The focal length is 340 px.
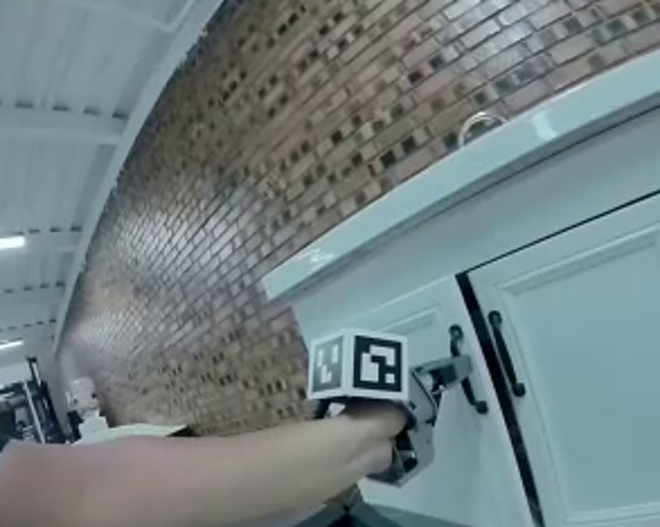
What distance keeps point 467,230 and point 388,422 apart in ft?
0.983

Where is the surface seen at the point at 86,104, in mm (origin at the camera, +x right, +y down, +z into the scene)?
(-1740, -1220, 2193)

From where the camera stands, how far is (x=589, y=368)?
0.361 m

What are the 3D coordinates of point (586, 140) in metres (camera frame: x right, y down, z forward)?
(0.315, -0.169, 0.368)

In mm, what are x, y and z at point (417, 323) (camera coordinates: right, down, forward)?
(138, 91, 516)

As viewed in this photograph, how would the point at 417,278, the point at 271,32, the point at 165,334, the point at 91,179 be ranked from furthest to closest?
1. the point at 91,179
2. the point at 165,334
3. the point at 271,32
4. the point at 417,278

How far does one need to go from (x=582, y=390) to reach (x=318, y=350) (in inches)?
13.99

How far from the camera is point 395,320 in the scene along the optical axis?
1.773 feet

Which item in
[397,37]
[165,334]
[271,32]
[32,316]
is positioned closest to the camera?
[397,37]

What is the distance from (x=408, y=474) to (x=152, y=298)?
7.298ft

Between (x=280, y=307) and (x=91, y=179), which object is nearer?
(x=280, y=307)

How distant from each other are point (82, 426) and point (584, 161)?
407.2 centimetres

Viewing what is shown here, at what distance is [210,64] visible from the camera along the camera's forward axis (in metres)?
1.617

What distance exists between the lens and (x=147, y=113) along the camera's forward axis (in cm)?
207.5

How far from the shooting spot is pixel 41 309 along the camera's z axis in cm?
388.3

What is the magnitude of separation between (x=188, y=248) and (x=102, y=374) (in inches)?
102.77

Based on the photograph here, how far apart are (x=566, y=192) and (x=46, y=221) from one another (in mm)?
4112

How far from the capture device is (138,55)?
1995mm

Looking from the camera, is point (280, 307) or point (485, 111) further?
point (280, 307)

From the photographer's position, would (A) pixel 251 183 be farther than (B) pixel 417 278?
Yes

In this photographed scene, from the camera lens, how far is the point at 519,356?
40.6cm

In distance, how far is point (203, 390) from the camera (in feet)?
5.876

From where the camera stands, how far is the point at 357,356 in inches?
11.92
